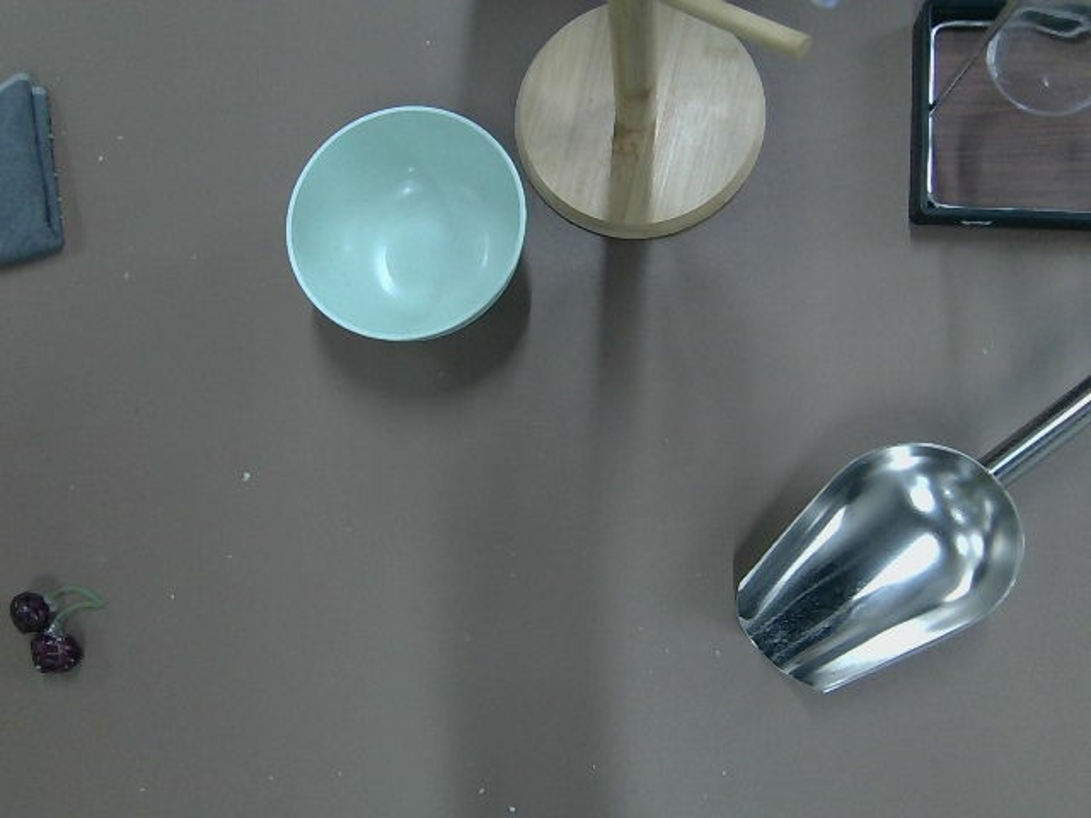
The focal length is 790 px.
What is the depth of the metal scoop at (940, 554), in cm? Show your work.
Real span ≈ 9.5 cm
Edges: (889, 447), (973, 622)
Span in the image = √((973 - 889)² + (622 - 447)²) = 194 px
Distance = focal length × real span / span in the image = 790 × 9.5 / 194 = 38.7 cm
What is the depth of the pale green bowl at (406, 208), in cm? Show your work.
Real span ≈ 13.2 cm
Edges: (287, 224), (524, 224)
Span in the image = 524 - 287 = 237 px
Distance = focal length × real span / span in the image = 790 × 13.2 / 237 = 44.0 cm
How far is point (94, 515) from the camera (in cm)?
48.8
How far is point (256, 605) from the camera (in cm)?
46.9
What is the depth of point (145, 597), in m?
0.477
